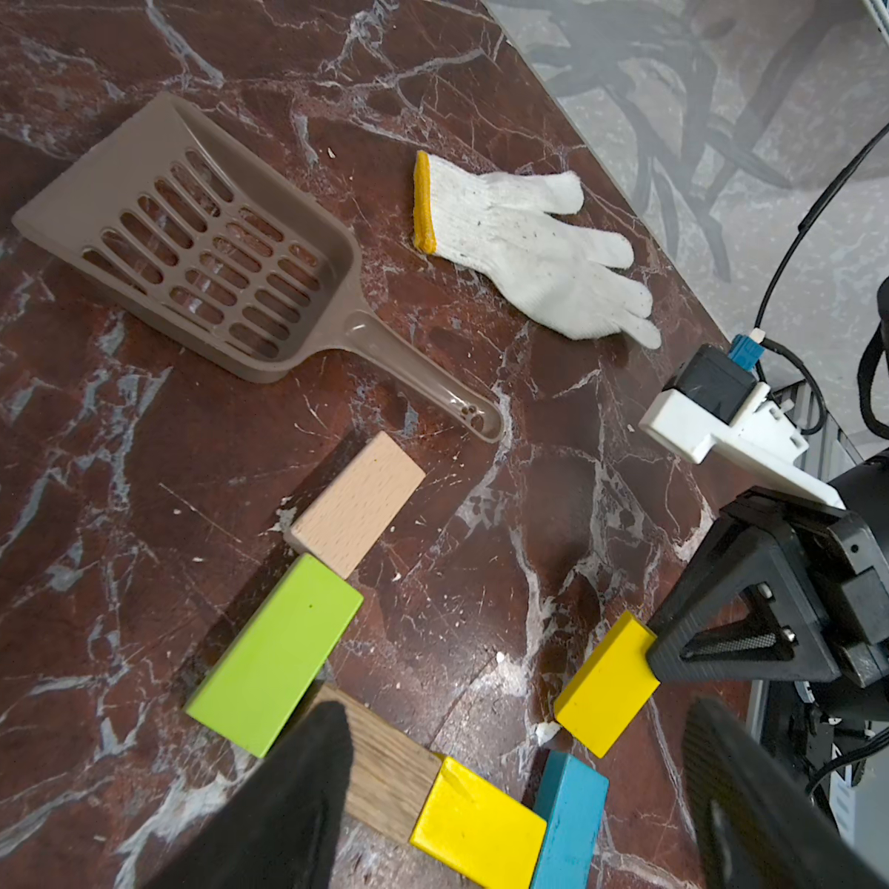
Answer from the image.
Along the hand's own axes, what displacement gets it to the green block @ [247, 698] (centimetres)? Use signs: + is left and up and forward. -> [9.3, -6.3, 5.4]
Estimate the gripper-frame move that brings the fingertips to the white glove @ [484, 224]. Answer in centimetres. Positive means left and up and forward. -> [2.2, 6.0, 29.0]
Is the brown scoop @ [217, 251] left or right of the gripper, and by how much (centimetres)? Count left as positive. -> 13.5
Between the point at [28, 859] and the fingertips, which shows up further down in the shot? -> the point at [28, 859]
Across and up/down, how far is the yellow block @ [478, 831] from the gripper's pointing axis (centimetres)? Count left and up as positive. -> [1.6, -13.7]
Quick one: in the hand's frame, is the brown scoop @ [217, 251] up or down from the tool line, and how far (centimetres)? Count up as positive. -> 5.9
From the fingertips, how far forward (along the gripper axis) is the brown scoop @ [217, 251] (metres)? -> 0.175
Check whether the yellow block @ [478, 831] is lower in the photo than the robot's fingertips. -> yes
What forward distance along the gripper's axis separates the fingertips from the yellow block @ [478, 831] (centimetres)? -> 5.2
